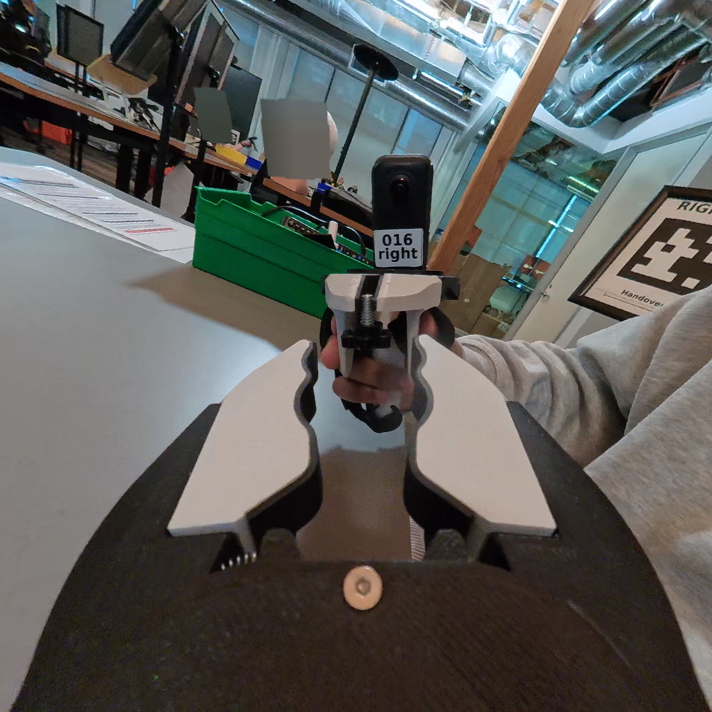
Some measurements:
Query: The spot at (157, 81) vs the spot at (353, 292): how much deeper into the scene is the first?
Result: 322.1 centimeters
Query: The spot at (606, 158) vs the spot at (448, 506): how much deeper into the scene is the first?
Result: 342.5 centimeters
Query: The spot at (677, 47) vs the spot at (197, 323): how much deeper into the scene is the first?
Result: 188.0 centimeters
